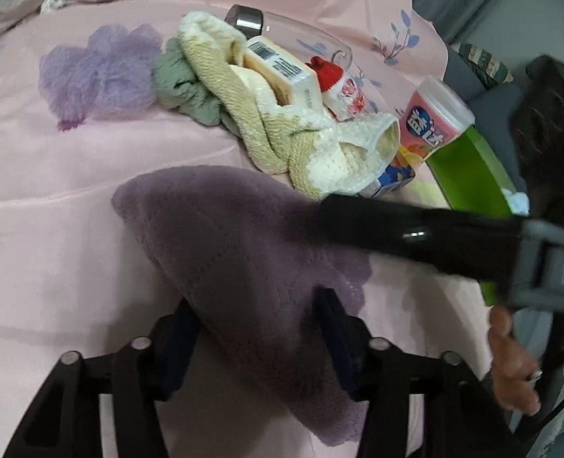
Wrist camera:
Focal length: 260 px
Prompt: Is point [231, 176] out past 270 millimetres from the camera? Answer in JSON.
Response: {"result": false}

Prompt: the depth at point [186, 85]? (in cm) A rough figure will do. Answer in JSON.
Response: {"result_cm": 14}

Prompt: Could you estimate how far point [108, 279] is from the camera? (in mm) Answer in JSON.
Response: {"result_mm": 100}

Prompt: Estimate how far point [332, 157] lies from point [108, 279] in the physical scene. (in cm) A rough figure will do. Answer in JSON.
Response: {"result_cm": 15}

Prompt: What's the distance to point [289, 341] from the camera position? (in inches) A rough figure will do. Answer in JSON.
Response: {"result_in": 4}

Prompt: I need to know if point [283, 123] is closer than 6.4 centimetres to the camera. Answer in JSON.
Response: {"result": false}

